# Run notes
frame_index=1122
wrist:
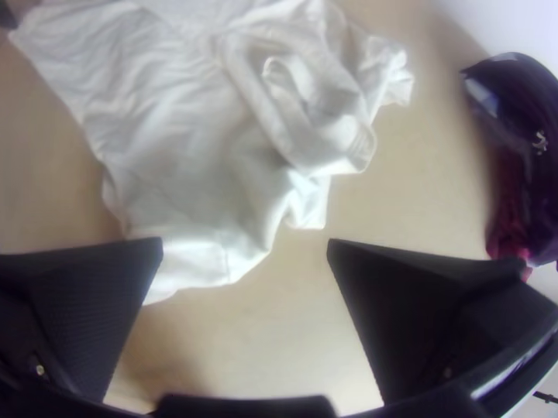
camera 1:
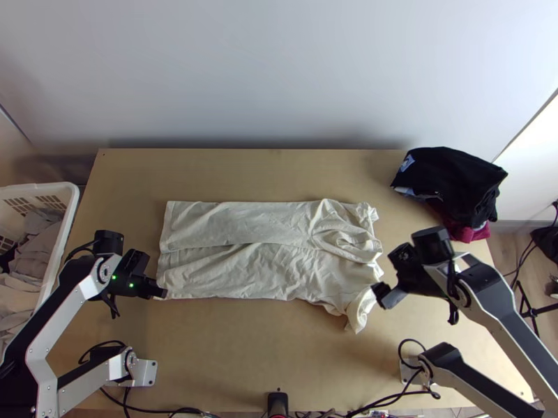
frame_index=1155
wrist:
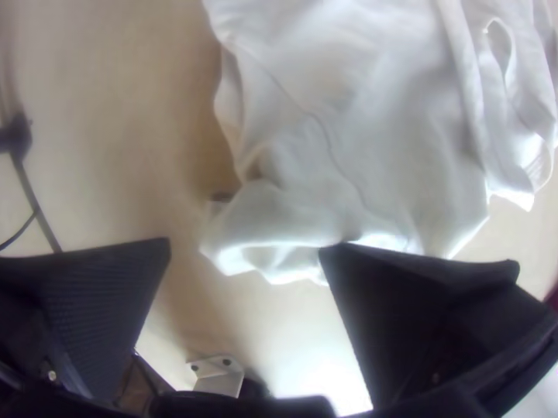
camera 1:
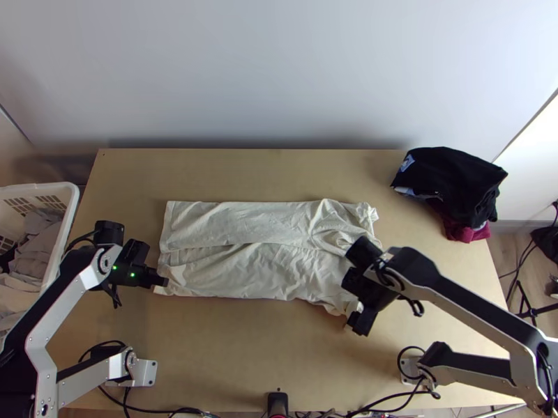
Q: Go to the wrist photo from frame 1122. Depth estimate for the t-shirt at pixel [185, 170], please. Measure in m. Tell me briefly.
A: It's 0.226 meters away.
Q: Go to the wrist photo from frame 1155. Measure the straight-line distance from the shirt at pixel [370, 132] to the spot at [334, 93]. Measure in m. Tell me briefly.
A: About 0.026 meters.
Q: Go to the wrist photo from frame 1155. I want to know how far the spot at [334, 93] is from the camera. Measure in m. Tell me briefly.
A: Somewhere near 0.122 meters.
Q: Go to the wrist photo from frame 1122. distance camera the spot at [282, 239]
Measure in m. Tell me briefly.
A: Roughly 0.233 meters.
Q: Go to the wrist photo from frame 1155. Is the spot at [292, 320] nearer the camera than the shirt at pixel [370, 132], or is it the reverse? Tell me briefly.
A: The shirt at pixel [370, 132] sits closer.
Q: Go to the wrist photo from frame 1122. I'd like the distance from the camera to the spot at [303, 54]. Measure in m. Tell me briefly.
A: I'd estimate 0.237 meters.
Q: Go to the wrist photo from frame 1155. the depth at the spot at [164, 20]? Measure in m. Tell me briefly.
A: I'd estimate 0.139 meters.
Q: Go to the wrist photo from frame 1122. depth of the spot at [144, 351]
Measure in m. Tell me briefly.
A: I'd estimate 0.208 meters.
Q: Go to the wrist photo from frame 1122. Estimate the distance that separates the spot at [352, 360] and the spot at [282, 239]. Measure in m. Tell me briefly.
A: Around 0.145 meters.
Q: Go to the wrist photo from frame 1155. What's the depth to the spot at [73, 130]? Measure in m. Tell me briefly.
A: Maybe 0.166 meters.
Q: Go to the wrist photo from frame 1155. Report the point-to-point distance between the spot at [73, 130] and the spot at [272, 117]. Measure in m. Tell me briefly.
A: roughly 0.177 meters
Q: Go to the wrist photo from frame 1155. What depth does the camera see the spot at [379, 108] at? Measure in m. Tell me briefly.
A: About 0.129 meters from the camera.
